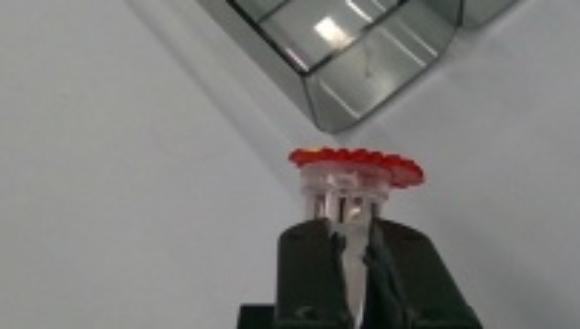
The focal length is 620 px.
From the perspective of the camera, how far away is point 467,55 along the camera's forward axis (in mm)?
223

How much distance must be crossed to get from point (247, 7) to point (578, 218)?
0.473 feet

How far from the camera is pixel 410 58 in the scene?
0.209 metres

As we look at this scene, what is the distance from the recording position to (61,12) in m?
0.271

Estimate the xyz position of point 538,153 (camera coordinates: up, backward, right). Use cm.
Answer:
(0.3, -20.2, 8.0)

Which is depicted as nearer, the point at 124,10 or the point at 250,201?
the point at 250,201

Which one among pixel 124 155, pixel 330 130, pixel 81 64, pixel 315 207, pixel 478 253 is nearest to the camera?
pixel 315 207

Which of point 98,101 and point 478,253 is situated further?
point 98,101

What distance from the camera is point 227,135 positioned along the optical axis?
8.94 inches

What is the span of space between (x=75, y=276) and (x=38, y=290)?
1.4cm

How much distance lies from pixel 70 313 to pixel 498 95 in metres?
0.164

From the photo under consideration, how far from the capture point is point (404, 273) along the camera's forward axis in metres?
0.081

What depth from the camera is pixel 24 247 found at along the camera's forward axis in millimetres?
223

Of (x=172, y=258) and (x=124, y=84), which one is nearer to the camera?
(x=172, y=258)

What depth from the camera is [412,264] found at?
84 mm

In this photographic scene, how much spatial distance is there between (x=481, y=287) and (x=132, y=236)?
118 millimetres

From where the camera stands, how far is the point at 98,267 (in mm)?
214

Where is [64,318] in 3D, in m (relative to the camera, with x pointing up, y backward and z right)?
(-0.053, -0.208, -0.077)

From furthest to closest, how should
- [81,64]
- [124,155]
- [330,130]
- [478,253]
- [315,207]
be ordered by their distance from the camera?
[81,64] > [124,155] > [330,130] > [478,253] > [315,207]

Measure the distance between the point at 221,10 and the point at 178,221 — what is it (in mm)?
74

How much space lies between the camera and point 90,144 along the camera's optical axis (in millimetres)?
238

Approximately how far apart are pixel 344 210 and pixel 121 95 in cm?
17.5

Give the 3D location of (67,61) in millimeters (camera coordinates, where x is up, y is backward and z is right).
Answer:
(42, -259, -92)
